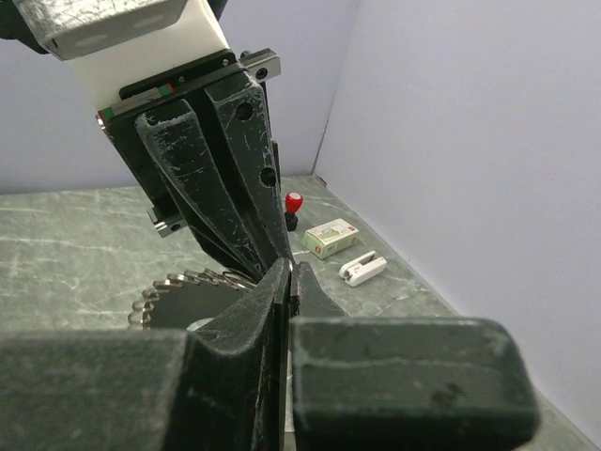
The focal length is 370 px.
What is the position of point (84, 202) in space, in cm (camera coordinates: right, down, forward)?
(-41.6, -3.8, 68.4)

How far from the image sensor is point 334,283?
2.213ft

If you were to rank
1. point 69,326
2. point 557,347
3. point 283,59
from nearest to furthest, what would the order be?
1. point 69,326
2. point 557,347
3. point 283,59

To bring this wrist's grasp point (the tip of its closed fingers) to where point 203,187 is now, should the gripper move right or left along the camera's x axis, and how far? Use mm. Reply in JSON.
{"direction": "left", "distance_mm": 41}

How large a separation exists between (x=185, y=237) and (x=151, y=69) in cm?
56.2

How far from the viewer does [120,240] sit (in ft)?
2.06

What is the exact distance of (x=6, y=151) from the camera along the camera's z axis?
62.9 centimetres

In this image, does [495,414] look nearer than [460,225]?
Yes

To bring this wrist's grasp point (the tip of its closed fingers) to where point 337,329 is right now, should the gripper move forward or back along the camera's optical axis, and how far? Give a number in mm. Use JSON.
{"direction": "back", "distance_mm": 115}

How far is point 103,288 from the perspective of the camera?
0.54 m

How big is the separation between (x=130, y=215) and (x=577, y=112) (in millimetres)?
745

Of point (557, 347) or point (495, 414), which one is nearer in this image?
point (495, 414)

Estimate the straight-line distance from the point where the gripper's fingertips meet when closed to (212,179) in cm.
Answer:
5.2

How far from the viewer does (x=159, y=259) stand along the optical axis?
61.2 cm

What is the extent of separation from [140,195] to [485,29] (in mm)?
698

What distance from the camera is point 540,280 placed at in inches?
23.01

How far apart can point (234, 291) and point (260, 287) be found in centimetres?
7.6

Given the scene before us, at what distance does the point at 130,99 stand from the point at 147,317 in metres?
0.10

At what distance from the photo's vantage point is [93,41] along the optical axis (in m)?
0.11

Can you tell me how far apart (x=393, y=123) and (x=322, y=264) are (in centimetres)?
34.0

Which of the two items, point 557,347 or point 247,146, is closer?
point 247,146

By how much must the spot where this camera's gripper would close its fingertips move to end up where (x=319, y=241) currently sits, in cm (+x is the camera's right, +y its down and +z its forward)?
(2.6, 2.0, 55.9)

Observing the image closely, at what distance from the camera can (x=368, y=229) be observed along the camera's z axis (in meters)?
0.86

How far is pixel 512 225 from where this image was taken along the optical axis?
24.00 inches

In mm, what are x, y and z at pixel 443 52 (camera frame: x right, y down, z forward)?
(248, -311, 667)

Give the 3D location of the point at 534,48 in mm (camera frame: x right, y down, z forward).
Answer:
(338, -260, 544)

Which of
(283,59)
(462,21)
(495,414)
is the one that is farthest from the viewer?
(283,59)
